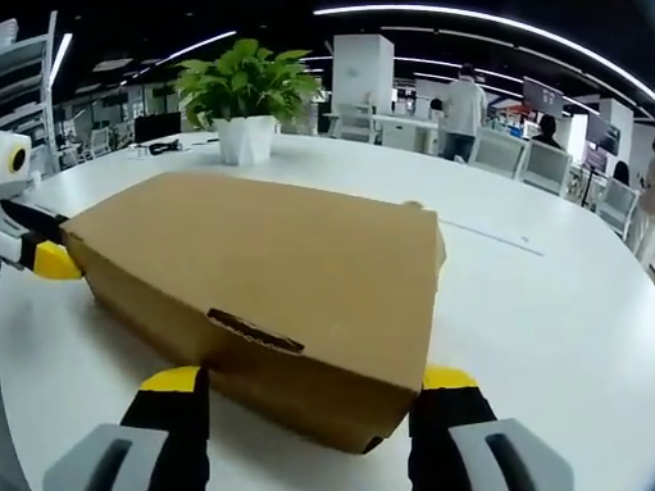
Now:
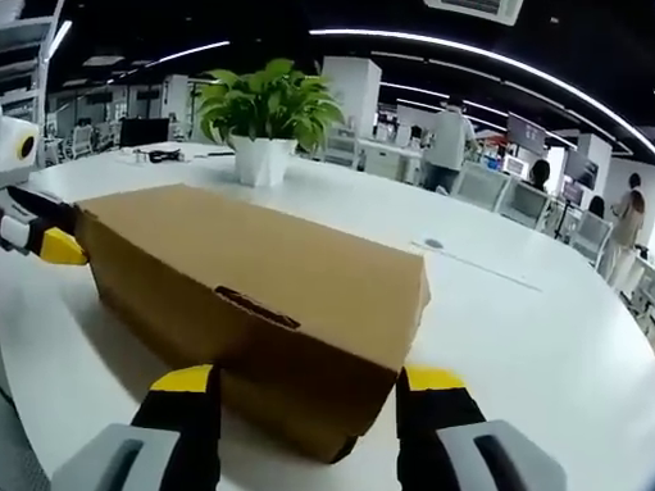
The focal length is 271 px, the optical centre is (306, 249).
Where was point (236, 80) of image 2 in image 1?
[207, 66]
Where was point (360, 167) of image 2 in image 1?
[378, 141]
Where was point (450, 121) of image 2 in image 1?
[463, 90]
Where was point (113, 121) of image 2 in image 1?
[130, 120]
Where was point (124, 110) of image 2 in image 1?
[142, 109]
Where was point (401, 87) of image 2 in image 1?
[416, 61]
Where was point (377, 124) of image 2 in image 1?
[396, 100]
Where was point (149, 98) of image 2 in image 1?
[165, 94]
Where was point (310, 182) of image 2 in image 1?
[301, 157]
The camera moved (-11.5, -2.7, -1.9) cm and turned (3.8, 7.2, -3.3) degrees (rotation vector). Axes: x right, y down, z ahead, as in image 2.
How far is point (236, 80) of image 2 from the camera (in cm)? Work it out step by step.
In image 1: (207, 66)
Lens distortion: too large to triangulate
Estimated depth ≈ 53.9 cm
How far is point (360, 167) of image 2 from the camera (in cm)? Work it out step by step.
In image 1: (378, 141)
Lens distortion: too large to triangulate
Estimated depth ≈ 314.5 cm
